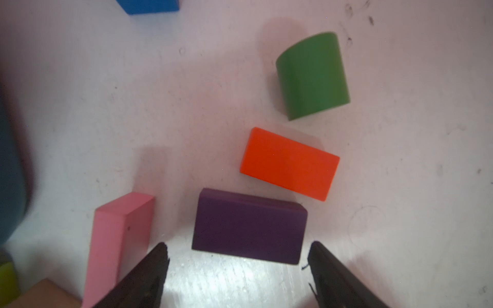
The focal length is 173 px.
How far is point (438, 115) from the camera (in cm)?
10.9
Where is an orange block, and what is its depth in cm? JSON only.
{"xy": [289, 162], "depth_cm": 9.6}
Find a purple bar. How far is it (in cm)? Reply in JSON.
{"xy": [248, 226], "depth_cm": 9.8}
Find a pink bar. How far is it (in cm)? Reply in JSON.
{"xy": [117, 239], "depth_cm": 7.9}
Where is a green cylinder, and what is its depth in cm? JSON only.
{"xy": [312, 74], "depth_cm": 7.8}
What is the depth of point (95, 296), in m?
0.081
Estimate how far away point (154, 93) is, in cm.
10.3
